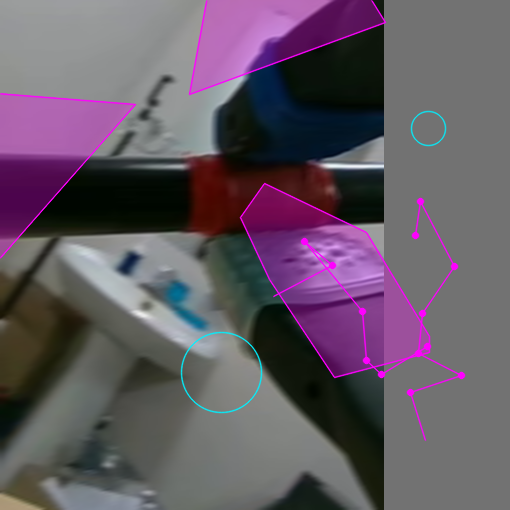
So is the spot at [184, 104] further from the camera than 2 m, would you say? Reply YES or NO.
YES
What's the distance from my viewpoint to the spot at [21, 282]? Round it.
1.6 m
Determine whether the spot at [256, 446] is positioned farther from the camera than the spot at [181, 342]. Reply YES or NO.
YES
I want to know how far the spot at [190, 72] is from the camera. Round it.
2.5 m
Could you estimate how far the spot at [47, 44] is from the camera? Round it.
1.8 m
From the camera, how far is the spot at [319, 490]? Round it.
2.1 m
